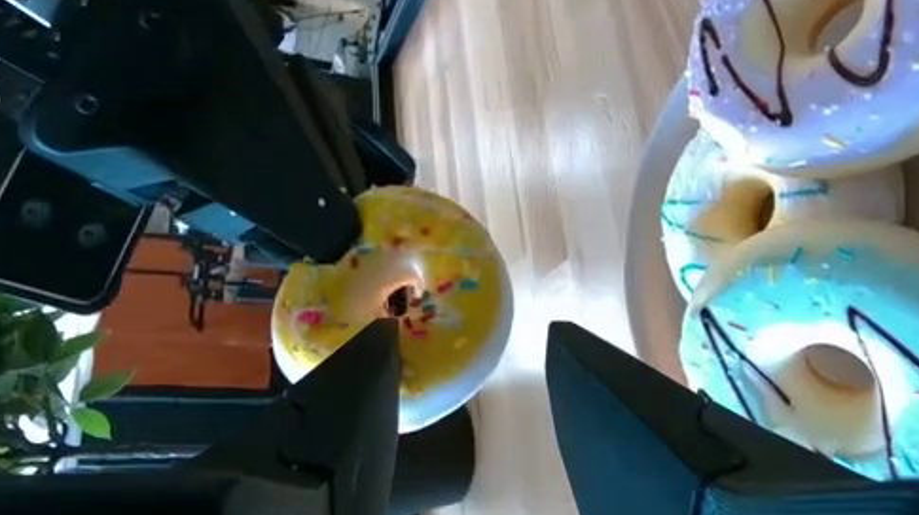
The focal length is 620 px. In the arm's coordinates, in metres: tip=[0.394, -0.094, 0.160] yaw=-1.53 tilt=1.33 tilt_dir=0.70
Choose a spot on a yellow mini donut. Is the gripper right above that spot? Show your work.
Yellow mini donut: at (421, 275)
Going straight down, the gripper lands at: (901, 410)
Offset right in the picture ≈ -0.011 m
Offset up in the picture ≈ 0.019 m
Picture right, in the arm's axes = (cos(yaw), sin(yaw)) = (cos(-1.53), sin(-1.53)) = (0.041, -0.999)
Picture up, in the arm's axes = (-sin(yaw), cos(yaw)) = (0.999, 0.041)
Move = offset right × picture right + offset up × picture up = -0.011 × (0.041, -0.999) + 0.019 × (0.999, 0.041) = (0.019, 0.012) m
Target = tip + move = (0.394, -0.094) + (0.019, 0.012) = (0.413, -0.082) m
Distance to move = √(0.019² + 0.012²) = 0.022 m
Lined up (within 0.02 m)? 0.022 ≥ 0.02, so no
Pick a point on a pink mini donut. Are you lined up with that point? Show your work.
Pink mini donut: at (861, 48)
Going straight down, the gripper lands at: (901, 410)
Offset right in the picture ≈ 0.034 m (measured parallel to the ground, though from here the point appears left of the landing spot)
Offset up in the picture ≈ 0.079 m
Picture right, in the arm's axes = (cos(yaw), sin(yaw)) = (cos(-1.53), sin(-1.53)) = (0.041, -0.999)
Picture up, in the arm's axes = (-sin(yaw), cos(yaw)) = (0.999, 0.041)
Move = offset right × picture right + offset up × picture up = 0.034 × (0.041, -0.999) + 0.079 × (0.999, 0.041) = (0.080, -0.031) m
Target = tip + move = (0.394, -0.094) + (0.080, -0.031) = (0.474, -0.125) m
Distance to move = √(0.080² + (-0.031)²) = 0.086 m
Lined up (within 0.02 m)? 0.086 ≥ 0.02, so no
